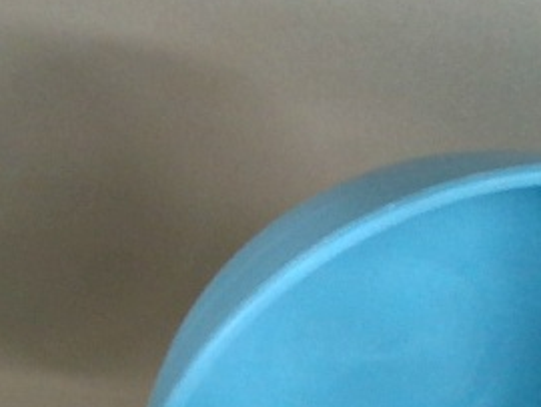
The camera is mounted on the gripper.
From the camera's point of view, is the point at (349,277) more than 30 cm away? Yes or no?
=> No
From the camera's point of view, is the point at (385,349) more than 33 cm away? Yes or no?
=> No
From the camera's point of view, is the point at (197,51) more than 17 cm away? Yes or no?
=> Yes
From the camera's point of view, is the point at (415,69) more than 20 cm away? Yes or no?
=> Yes
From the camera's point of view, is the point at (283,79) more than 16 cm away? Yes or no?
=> Yes
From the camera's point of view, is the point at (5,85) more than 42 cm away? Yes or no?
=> No
